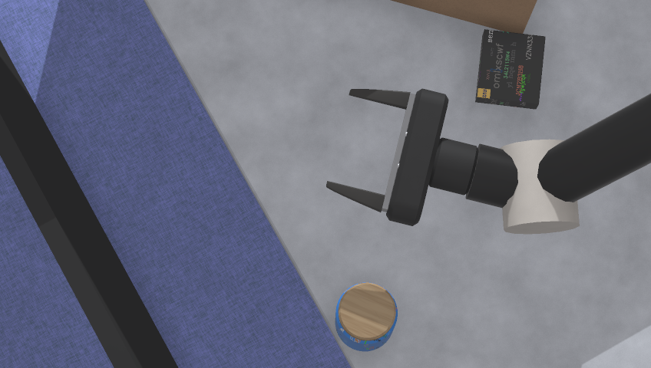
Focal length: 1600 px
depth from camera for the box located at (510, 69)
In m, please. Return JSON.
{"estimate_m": 1.81}
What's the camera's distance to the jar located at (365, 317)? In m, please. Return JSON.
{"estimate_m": 1.67}
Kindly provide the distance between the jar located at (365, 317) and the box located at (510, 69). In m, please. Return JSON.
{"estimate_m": 0.35}
